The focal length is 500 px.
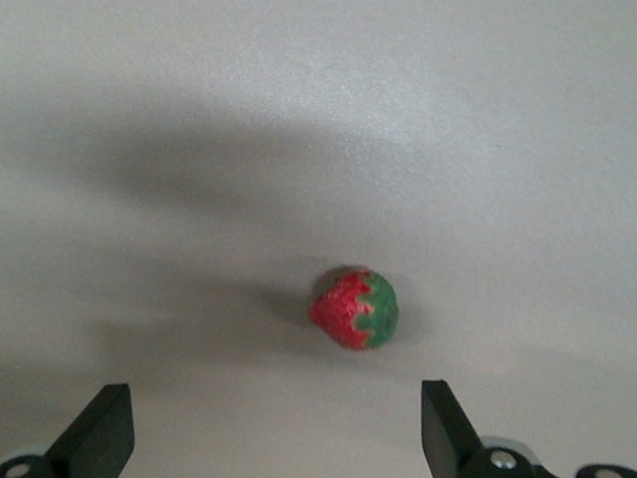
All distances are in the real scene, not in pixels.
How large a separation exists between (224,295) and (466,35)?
0.145 m

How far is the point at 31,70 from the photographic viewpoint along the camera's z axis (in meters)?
0.187

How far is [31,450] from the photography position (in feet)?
0.723

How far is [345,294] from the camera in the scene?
19.6cm

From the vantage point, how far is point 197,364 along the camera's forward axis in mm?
215

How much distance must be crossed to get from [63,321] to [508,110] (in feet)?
0.673

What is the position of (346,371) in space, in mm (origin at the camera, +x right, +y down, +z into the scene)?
(12, 58, 219)

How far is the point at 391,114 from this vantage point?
7.79 inches

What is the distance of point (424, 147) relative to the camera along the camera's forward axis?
0.661 ft

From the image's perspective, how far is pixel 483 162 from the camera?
0.204 m

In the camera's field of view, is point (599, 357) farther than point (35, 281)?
Yes

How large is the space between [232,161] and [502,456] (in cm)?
14.0

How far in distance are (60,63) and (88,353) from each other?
120 mm

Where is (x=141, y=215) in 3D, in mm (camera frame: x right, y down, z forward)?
(-73, -10, 201)

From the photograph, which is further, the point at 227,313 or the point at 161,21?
the point at 227,313

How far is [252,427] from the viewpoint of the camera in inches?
8.72

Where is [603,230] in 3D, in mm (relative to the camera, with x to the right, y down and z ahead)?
(122, -4, 212)

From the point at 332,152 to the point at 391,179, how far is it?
0.027m

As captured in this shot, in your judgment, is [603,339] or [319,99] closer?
[319,99]

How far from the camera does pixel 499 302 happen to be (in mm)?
216

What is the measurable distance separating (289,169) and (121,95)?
0.072 meters
